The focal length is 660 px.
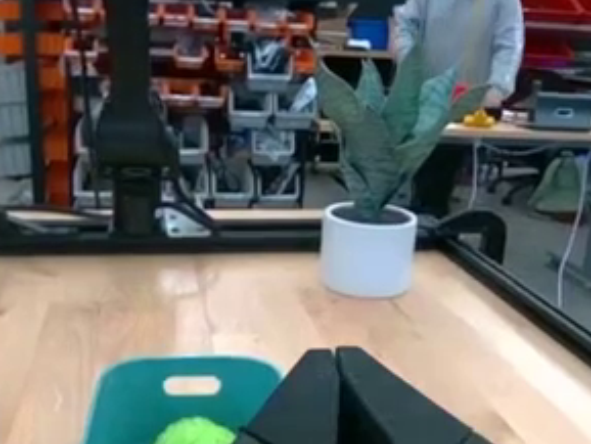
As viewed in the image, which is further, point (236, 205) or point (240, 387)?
point (236, 205)

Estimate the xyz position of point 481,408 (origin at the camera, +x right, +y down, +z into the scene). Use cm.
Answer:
(13.0, 13.0, 46.1)

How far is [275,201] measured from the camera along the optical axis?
7.222 feet

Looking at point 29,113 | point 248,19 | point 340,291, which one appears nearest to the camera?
point 340,291

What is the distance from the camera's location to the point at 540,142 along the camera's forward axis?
239.7cm

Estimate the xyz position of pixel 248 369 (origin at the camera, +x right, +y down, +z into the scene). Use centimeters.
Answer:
(-2.8, 8.8, 38.9)

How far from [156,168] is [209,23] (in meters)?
1.463

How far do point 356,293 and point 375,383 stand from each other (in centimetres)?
56.7

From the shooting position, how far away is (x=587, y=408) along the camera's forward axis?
472 millimetres

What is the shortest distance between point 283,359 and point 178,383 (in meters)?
0.128

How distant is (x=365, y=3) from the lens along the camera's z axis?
381.1cm

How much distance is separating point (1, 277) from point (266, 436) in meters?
0.624

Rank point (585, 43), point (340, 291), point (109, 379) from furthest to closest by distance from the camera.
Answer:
point (585, 43) > point (340, 291) > point (109, 379)

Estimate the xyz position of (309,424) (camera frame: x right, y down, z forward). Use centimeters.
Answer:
(0.2, 2.3, 7.4)

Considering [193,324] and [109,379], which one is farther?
[193,324]

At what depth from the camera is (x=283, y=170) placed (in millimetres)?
2246

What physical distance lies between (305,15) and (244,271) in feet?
5.279

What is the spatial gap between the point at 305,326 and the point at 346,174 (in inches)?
6.57

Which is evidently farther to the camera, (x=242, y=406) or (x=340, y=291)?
(x=340, y=291)

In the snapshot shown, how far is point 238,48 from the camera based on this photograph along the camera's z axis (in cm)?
214.1

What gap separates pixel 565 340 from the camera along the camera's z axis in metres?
0.570

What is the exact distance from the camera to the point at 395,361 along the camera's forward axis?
520 millimetres

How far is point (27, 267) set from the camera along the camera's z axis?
65.5 cm
